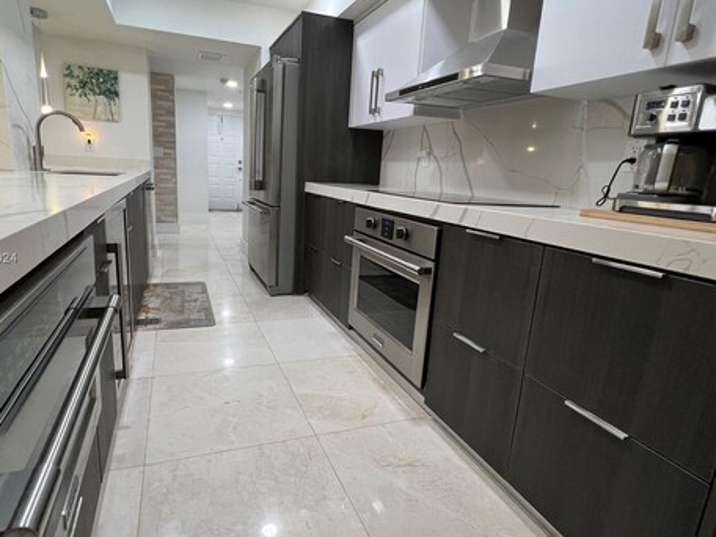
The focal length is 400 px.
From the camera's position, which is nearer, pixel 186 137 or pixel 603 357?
pixel 603 357

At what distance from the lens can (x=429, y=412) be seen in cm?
172

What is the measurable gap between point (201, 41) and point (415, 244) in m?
3.27

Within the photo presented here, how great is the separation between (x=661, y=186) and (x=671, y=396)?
61 centimetres

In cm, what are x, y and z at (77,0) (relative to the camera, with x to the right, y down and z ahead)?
(-212, -202, 275)

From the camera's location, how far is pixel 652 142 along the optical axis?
1.24 meters

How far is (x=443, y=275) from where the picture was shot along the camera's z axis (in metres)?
1.56

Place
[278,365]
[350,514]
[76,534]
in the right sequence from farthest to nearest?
[278,365], [350,514], [76,534]

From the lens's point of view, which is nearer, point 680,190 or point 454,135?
point 680,190

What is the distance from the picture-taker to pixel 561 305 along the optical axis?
3.65 ft

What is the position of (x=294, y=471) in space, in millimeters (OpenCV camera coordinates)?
(-222, 676, 1331)

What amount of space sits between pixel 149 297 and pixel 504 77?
8.52 ft

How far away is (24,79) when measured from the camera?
7.62 feet

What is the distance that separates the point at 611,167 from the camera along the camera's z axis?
5.26ft

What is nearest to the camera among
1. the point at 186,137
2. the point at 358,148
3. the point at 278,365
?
the point at 278,365

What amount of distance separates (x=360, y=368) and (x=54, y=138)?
3.95m

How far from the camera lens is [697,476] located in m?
0.86

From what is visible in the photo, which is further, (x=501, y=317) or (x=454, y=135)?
(x=454, y=135)

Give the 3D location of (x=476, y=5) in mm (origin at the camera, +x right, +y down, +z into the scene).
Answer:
(609, -1392, 2141)

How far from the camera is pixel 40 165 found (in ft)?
8.27

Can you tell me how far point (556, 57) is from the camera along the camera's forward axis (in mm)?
1428

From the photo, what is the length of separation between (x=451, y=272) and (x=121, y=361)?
1205mm

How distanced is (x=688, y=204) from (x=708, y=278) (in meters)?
0.41
